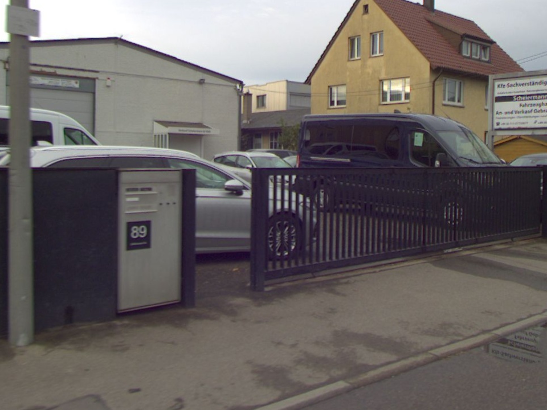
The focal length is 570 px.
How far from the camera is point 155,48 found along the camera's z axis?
2788 cm

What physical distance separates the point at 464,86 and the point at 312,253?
27247 mm

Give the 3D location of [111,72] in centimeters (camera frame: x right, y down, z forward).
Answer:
(-770, -606, 2638)

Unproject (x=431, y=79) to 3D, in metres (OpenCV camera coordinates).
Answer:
(8.42, -6.48, 30.14)

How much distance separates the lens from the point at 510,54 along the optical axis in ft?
126

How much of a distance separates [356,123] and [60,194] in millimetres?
10068

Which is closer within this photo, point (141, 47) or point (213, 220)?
point (213, 220)

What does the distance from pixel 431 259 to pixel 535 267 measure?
4.72ft

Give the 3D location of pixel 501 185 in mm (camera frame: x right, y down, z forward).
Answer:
(3897, -321, 9816)

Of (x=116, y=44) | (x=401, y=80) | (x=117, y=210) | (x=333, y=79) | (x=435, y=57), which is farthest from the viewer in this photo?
(x=333, y=79)

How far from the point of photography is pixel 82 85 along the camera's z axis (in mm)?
25620

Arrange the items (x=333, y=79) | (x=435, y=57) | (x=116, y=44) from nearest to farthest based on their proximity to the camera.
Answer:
(x=116, y=44), (x=435, y=57), (x=333, y=79)

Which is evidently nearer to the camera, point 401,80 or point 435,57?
point 435,57

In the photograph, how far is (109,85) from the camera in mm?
26313

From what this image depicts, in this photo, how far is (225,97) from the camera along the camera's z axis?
30800 mm

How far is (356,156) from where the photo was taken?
13.5 metres

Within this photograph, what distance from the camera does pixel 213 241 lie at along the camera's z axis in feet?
24.3

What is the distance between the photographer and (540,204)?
427 inches

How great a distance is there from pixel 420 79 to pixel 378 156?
19.0 meters

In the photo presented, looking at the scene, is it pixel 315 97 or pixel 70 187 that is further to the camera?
pixel 315 97

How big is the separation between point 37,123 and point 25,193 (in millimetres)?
10228

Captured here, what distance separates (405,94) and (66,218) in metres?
29.1

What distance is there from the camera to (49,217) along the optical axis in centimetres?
454
